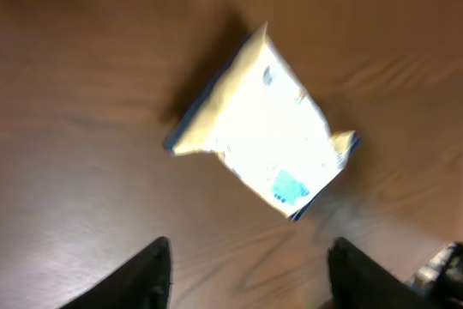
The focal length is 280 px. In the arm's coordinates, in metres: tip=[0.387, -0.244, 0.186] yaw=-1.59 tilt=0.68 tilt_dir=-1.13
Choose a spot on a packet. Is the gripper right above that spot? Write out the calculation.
Packet: pixel (255, 121)
Where the gripper would land: (121, 162)
Error right in the image ~ 0.099 m
Error up in the image ~ 0.037 m
Image right, in the arm's axes = (cos(yaw), sin(yaw)) = (cos(-1.59), sin(-1.59)) = (-0.019, -1.000)
Image up, in the arm's axes = (-sin(yaw), cos(yaw)) = (1.000, -0.019)
Move = error right * image right + error up * image up = 0.099 * (-0.019, -1.000) + 0.037 * (1.000, -0.019) = (0.035, -0.100) m
Goal = tip + move = (0.387, -0.244) + (0.035, -0.100) = (0.422, -0.344) m
Length of the move = sqrt(0.035**2 + (-0.100)**2) = 0.106 m
Lined up (within 0.02 m)? 0.106 >= 0.02, so no
